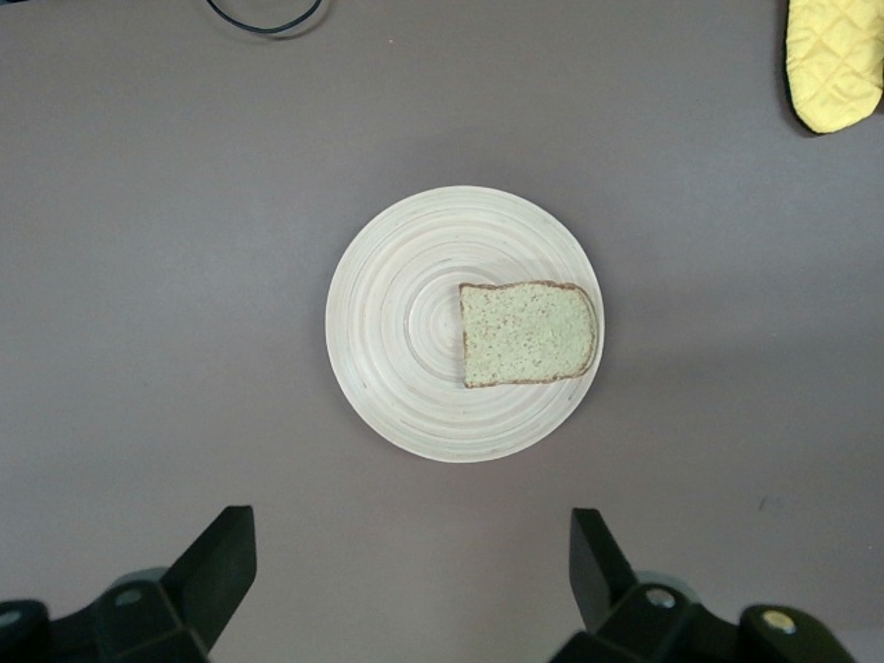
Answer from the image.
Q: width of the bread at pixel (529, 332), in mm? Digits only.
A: 141
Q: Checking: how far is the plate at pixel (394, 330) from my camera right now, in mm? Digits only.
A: 609
